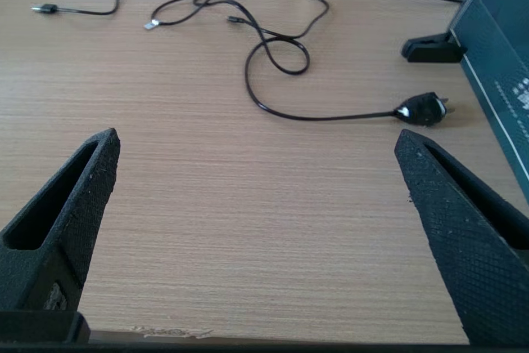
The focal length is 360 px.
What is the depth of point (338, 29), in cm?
42.9
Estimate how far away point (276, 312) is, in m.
0.25
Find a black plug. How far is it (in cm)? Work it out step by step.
Location: (421, 111)
Endpoints: (397, 117), (445, 105)
Size in pixels = √((445 - 397)² + (117 - 105)²) = 49 px
Actual size ≈ 4.7 cm
Distance = focal length × actual size / size in pixels = 360 × 4.7 / 49 = 34.5 cm
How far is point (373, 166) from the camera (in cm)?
31.8
